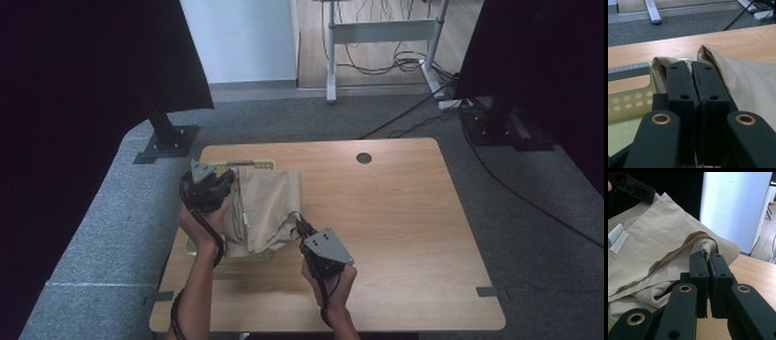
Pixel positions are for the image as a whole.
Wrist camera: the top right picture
Along the camera's viewing axis, point (x=679, y=0) is 1.980 meters out.
Along the camera's viewing axis, point (x=752, y=46) is 0.481 meters out.
Along the camera's viewing axis, point (x=608, y=14) is 1.699 meters out.
Along the camera's viewing axis, point (x=696, y=100) is 0.082 meters out.
Along the camera's viewing axis, point (x=719, y=91) is 0.083 meters out.
Along the camera's viewing axis, point (x=681, y=109) is 0.079 meters out.
